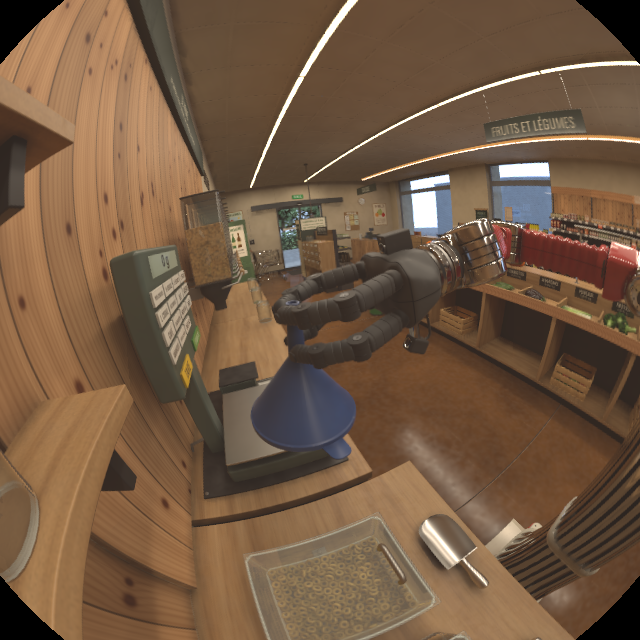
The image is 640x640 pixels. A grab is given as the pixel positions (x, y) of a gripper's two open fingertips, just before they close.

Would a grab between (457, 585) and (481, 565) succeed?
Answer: Yes

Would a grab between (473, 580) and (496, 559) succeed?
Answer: No

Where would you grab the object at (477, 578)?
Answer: [[455, 576], [486, 573]]

